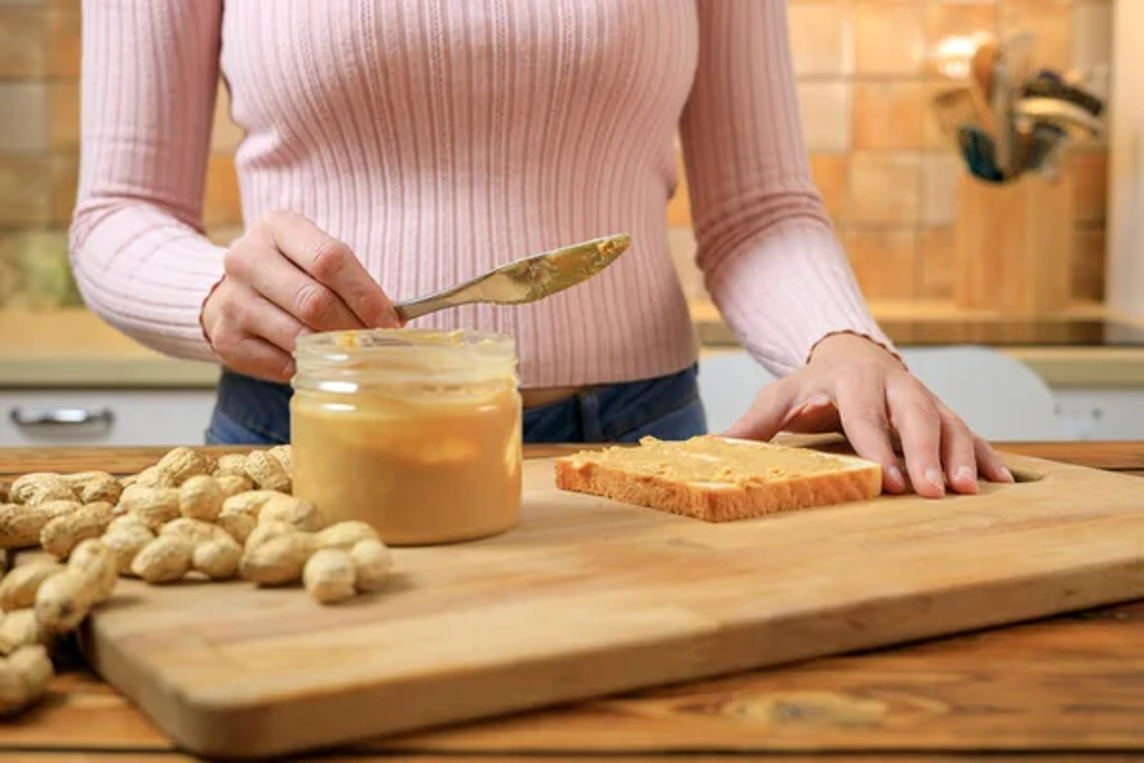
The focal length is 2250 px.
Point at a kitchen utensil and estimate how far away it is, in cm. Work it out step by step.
Location: (525, 277)
Edges: (397, 313), (630, 243)
Span in pixels = sqrt((630 - 397)^2 + (313 - 243)^2) = 243 px
Real span: about 10.4 cm
Depth = focal length * real span / span in pixels = 2250 * 10.4 / 243 = 96.3 cm
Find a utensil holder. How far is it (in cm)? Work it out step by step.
Location: (1015, 245)
Edges: (1007, 313), (1024, 174)
Span in pixels = sqrt((1024 - 1007)^2 + (313 - 174)^2) = 140 px
Real span: about 12.1 cm
Depth = focal length * real span / span in pixels = 2250 * 12.1 / 140 = 194.5 cm
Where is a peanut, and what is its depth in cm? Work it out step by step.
Location: (277, 559)
Edges: (241, 575), (313, 542)
Span in pixels = sqrt((313 - 241)^2 + (575 - 542)^2) = 79 px
Real span: about 2.9 cm
Depth = focal length * real span / span in pixels = 2250 * 2.9 / 79 = 82.6 cm
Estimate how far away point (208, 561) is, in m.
0.82
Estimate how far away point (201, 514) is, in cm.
86.3
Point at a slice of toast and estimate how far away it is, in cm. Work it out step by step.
Location: (719, 477)
Edges: (559, 474), (879, 481)
Span in pixels = sqrt((879 - 559)^2 + (481 - 474)^2) = 320 px
Real span: about 13.7 cm
Depth = focal length * real span / span in pixels = 2250 * 13.7 / 320 = 96.3 cm
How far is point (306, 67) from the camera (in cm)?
113.6
